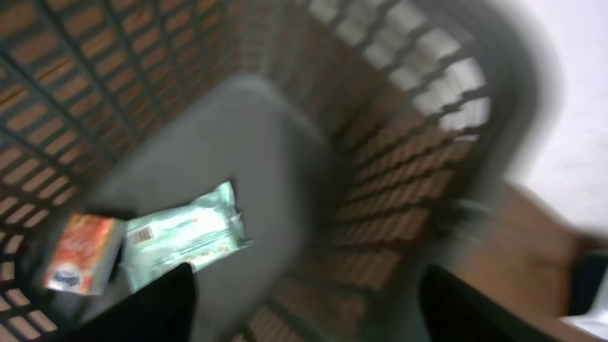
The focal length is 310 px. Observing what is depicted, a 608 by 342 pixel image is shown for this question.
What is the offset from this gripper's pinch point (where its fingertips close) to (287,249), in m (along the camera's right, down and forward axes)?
(-0.023, 0.063, 0.290)

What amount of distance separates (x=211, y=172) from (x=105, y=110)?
0.137m

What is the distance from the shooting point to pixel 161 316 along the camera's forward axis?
0.077 m

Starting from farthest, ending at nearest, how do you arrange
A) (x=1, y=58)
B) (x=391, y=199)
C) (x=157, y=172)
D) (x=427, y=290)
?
(x=157, y=172)
(x=391, y=199)
(x=1, y=58)
(x=427, y=290)

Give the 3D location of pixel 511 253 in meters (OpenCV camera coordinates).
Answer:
(0.328, 0.131, 0.490)

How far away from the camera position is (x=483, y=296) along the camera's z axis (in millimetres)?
72

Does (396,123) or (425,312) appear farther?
(396,123)

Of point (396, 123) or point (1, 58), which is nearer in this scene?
point (1, 58)

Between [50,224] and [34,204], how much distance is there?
0.043m

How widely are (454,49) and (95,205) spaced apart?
39.7 centimetres

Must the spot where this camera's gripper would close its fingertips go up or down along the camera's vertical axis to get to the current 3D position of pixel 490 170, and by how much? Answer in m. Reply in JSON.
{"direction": "up", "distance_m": 0.034}

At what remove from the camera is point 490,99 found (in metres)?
0.233

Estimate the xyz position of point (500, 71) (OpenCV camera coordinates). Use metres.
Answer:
(0.144, -0.074, 0.228)

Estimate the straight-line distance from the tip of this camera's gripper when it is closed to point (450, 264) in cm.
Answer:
10.2

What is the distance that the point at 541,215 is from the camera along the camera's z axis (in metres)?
0.528

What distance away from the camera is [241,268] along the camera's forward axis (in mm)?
365

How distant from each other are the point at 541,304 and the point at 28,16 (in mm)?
678

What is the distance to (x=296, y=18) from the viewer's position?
0.336 metres

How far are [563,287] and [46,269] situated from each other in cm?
71.2

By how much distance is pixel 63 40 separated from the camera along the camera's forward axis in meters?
0.213

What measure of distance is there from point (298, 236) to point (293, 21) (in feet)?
0.835

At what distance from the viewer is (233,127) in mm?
419

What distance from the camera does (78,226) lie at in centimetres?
30.9

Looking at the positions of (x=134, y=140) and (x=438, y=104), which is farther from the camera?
(x=134, y=140)

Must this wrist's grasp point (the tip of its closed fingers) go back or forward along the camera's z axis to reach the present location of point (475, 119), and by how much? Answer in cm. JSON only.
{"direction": "forward", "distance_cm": 14.8}

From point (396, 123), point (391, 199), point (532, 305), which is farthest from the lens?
point (532, 305)

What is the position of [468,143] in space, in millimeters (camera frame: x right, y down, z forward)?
(122, -21, 231)
